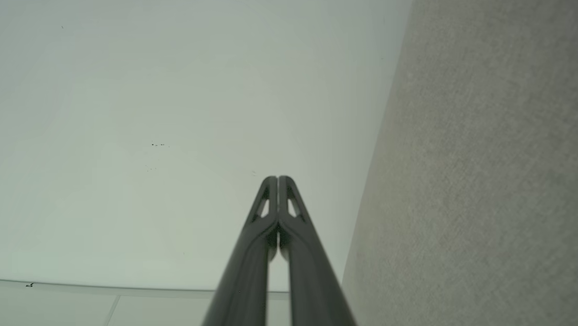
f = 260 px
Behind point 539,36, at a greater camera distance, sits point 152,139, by 50 cm.
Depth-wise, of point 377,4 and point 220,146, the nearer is point 377,4.
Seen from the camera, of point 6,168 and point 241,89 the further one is point 6,168.
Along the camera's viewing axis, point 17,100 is 58 cm out.
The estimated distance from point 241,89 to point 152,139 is 27 cm.
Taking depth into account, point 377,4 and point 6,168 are 106 cm apart.
